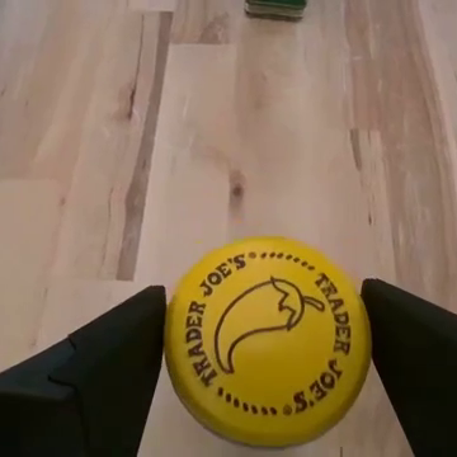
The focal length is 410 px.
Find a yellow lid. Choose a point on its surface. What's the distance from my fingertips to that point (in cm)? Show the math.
Where the fingertips would meet: at (264, 304), depth ≈ 11.0 cm
Yellow lid: at (267, 337), depth ≈ 9.1 cm
Ahead = object depth - fingertip depth = 9.1 - 11.0 = -1.9 cm
Right of the fingertips ≈ -0.1 cm
Down from the fingertips ≈ 0.4 cm
Distance = √(ahead² + right² + down²) = √((-1.9)² + (-0.1)² + 0.4²) = 1.9 cm
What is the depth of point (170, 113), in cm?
25.2
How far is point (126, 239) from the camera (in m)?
0.220
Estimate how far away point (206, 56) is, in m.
0.270
